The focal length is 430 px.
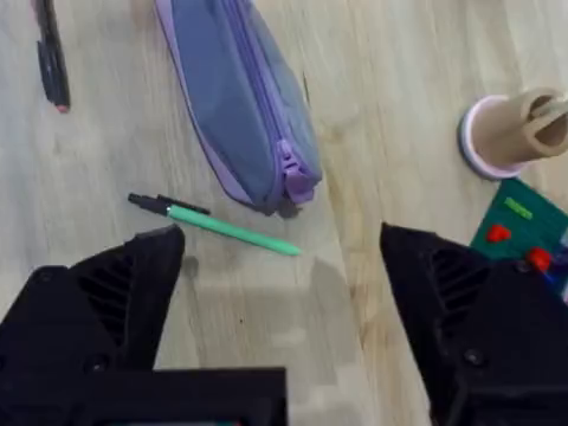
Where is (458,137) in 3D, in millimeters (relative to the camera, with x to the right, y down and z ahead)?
(168, -73, 418)

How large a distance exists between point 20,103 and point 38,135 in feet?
0.092

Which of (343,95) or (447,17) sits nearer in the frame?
(343,95)

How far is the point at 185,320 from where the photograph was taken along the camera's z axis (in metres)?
0.349

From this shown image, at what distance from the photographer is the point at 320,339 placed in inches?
14.66

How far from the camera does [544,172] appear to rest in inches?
17.26

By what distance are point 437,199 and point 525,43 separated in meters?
0.198

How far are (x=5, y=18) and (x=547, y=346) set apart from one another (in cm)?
40.8

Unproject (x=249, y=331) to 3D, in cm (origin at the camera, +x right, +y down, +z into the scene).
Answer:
(-2.9, 9.8, 35.9)

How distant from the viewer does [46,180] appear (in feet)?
1.092

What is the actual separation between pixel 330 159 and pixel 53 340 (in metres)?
0.303

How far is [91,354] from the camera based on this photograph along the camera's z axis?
0.360 feet

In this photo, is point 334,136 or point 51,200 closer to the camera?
point 51,200

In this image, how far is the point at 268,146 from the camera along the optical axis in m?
0.280

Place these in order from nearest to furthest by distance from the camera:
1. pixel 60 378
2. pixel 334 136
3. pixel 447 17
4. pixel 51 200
pixel 60 378 < pixel 51 200 < pixel 334 136 < pixel 447 17

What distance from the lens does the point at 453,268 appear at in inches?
5.79

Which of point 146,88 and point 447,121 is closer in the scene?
point 146,88

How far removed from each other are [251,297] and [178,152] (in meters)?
0.136

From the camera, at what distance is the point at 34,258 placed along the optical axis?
0.327 meters

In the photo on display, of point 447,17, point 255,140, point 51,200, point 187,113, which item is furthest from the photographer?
point 447,17

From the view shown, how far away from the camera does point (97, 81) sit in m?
0.347

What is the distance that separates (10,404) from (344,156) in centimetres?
32.9

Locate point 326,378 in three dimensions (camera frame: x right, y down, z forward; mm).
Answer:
(36, 141, 371)
